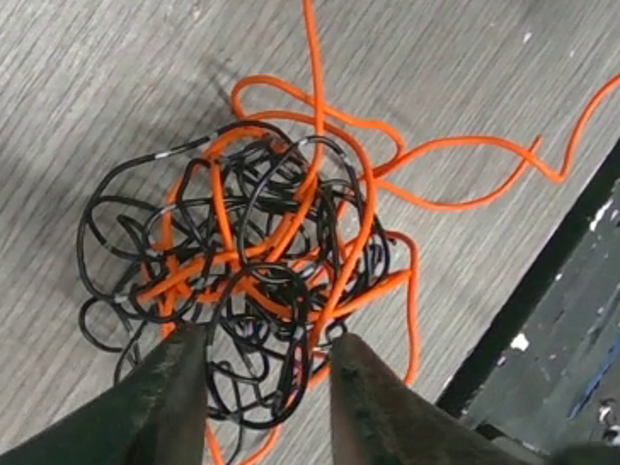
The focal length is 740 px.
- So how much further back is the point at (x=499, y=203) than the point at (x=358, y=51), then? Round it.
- 5 centimeters
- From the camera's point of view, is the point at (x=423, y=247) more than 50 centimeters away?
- No
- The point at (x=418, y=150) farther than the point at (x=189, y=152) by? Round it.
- 4 centimeters
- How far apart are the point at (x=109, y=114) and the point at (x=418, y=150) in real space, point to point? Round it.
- 10 centimeters
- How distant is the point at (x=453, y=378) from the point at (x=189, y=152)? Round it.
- 15 centimeters
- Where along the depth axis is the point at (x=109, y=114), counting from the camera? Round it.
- 17 centimeters
